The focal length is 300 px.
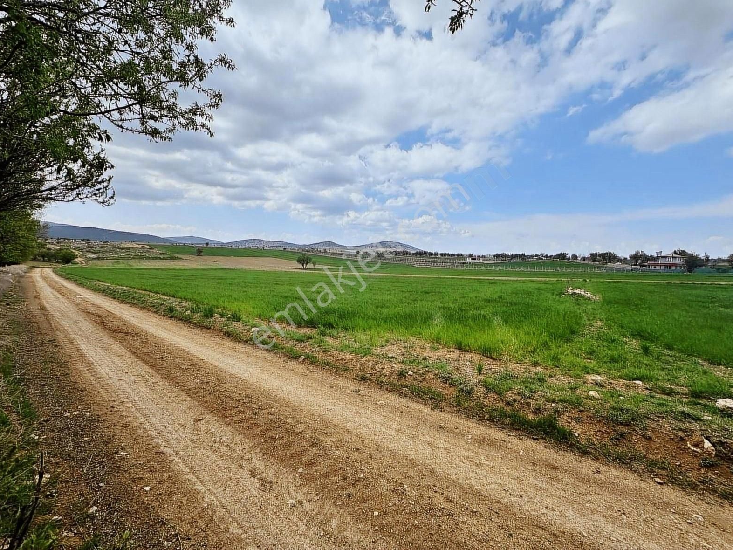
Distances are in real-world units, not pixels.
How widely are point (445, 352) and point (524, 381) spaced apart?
2.37 meters

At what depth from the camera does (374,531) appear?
9.27ft

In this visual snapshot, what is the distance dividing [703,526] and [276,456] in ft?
15.2

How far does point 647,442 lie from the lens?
172 inches

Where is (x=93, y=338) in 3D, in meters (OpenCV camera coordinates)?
(-8.28, 1.92, 9.16)

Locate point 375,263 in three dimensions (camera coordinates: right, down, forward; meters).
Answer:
(1.16, -1.51, 39.53)

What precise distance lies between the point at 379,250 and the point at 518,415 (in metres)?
29.1

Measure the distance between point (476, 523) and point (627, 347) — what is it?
9273mm

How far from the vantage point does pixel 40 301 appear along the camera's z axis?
16001 millimetres

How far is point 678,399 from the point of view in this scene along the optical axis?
5702mm

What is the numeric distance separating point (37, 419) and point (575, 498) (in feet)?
23.7

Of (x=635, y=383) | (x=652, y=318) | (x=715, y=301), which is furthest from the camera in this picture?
(x=715, y=301)

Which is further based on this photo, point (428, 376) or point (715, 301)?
point (715, 301)

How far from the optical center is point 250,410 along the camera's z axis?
200 inches

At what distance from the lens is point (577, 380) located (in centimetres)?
658

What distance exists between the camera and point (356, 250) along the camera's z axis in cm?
3616

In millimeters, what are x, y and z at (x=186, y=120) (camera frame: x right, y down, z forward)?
(-3938, -3366, 6599)

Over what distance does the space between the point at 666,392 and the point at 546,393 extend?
2.66m

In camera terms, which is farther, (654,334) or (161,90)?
(654,334)

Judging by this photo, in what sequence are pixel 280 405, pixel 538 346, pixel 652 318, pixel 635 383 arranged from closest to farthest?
pixel 280 405 < pixel 635 383 < pixel 538 346 < pixel 652 318

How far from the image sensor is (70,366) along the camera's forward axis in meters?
6.79

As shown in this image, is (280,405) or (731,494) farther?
(280,405)

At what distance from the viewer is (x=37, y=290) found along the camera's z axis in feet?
69.5
